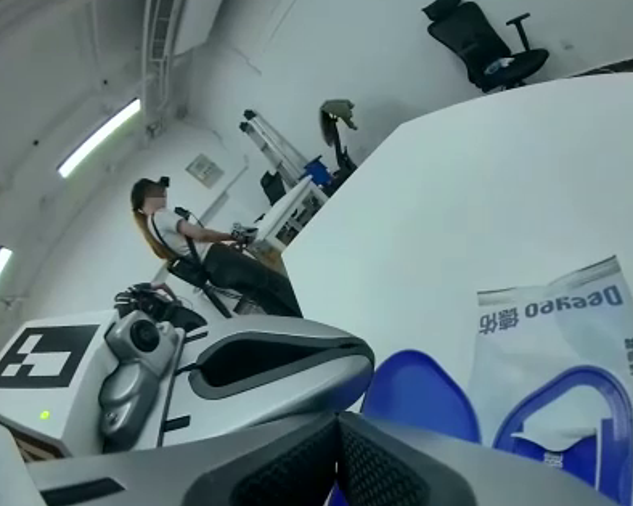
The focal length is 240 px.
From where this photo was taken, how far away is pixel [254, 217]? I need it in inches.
159.7in
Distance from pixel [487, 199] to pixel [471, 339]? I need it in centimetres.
17.8cm
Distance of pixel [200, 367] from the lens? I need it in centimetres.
11.8cm
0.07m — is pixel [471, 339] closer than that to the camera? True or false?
false
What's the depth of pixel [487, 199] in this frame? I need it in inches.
9.7in
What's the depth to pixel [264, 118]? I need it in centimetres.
320.8cm
